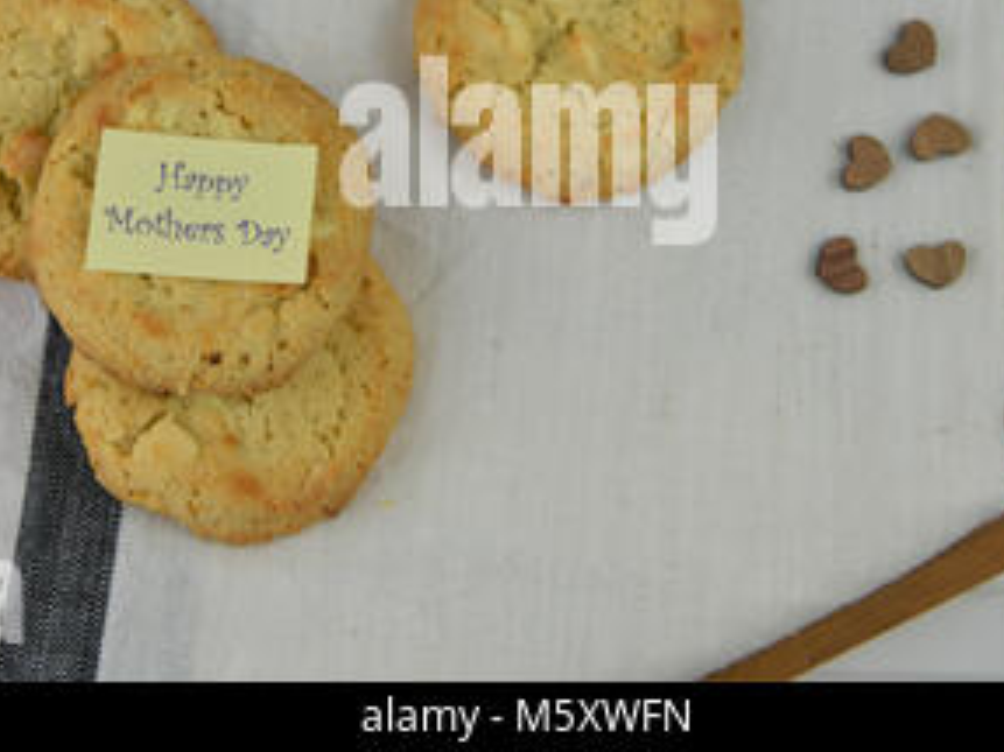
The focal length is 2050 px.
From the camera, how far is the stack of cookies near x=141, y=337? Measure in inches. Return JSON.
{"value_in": 16.7}
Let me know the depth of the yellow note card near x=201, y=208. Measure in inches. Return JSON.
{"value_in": 16.9}
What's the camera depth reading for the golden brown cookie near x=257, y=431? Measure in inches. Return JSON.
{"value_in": 17.6}
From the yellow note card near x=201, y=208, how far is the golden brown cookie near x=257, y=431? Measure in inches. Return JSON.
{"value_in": 2.1}
